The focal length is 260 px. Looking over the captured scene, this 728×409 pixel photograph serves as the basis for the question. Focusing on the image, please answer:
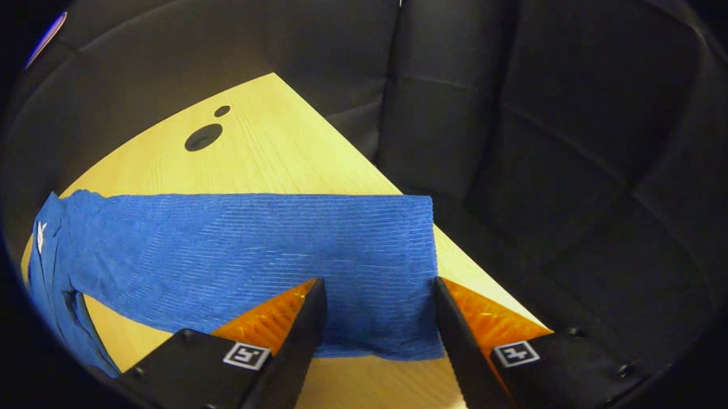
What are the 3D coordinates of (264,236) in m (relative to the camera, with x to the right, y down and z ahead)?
(-0.067, 0.025, 0.163)

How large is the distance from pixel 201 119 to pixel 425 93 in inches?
18.44

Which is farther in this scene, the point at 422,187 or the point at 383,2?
the point at 422,187

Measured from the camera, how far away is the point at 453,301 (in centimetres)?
11.0

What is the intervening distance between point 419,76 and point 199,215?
20.85 inches

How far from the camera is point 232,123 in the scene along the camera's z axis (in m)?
0.27

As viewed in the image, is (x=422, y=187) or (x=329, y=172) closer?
(x=329, y=172)

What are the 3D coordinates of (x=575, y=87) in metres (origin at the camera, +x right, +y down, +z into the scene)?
(0.397, -0.241, 0.307)

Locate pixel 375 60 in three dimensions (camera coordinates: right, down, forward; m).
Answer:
(0.021, -0.369, 0.497)

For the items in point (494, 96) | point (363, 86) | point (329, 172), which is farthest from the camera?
point (363, 86)

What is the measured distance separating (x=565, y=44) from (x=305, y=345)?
22.85 inches

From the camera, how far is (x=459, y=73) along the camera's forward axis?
1.485 ft

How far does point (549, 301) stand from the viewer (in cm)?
61.5

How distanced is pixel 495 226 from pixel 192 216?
2.426ft

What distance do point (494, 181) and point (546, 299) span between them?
0.49 m

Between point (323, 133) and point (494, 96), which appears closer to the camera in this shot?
point (323, 133)

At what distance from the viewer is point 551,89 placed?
35.3 cm

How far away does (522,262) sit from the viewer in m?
0.67

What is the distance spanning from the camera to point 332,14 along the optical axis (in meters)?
0.35

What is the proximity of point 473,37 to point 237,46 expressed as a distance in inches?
17.56

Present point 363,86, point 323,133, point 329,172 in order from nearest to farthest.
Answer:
1. point 329,172
2. point 323,133
3. point 363,86

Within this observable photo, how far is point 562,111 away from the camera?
362 millimetres

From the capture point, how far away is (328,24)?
14.41 inches
